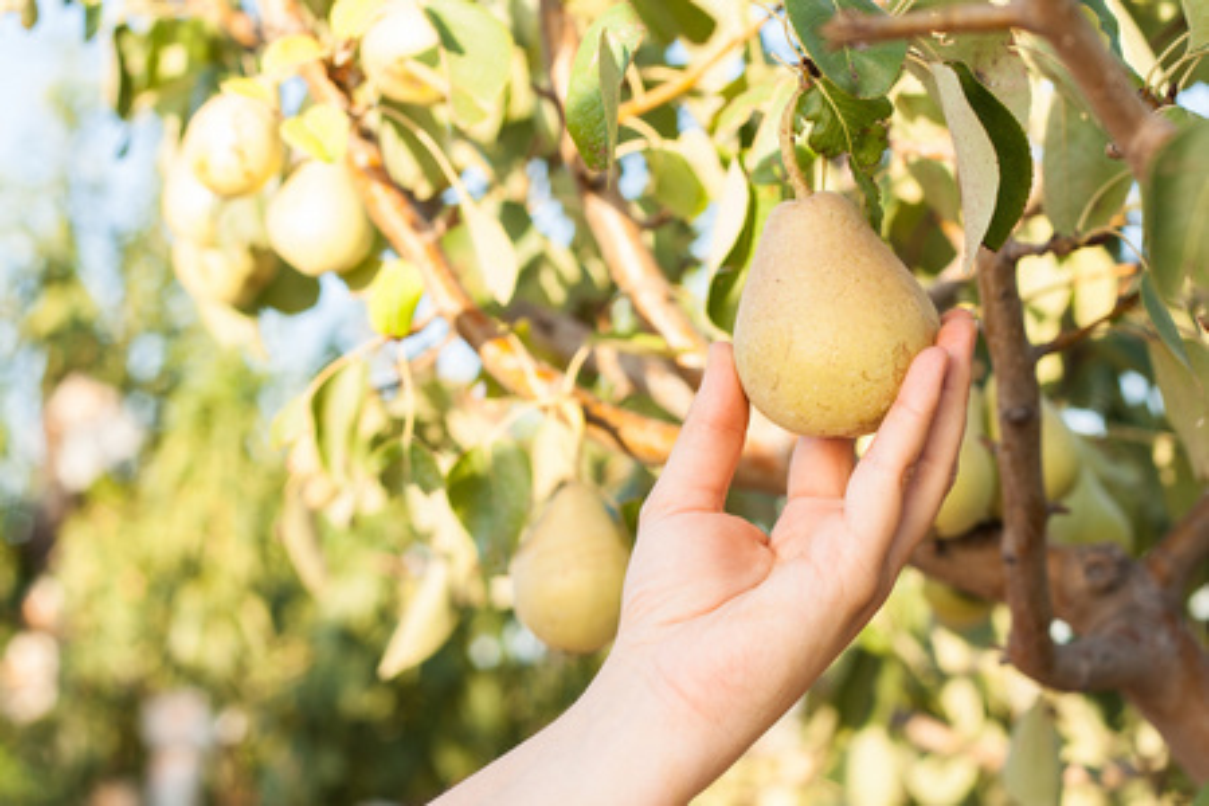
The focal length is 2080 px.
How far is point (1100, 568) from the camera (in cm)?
103.1
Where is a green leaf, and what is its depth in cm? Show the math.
Position in the image: (984, 157)
Edge pixels: (963, 65), (1000, 245)
Apparent size = √((1000 − 963)² + (245 − 65)²) = 184 px
Actual size ≈ 5.8 cm
Distance = focal length × actual size / apparent size = 2080 × 5.8 / 184 = 65.6 cm
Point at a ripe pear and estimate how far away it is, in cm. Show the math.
Position in the image: (828, 321)
Edge pixels: (823, 194), (831, 436)
Apparent size = √((831 − 823)² + (436 − 194)²) = 242 px
Actual size ≈ 8.2 cm
Distance = focal length × actual size / apparent size = 2080 × 8.2 / 242 = 70.5 cm
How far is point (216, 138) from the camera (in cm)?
101.3
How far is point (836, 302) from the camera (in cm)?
70.3
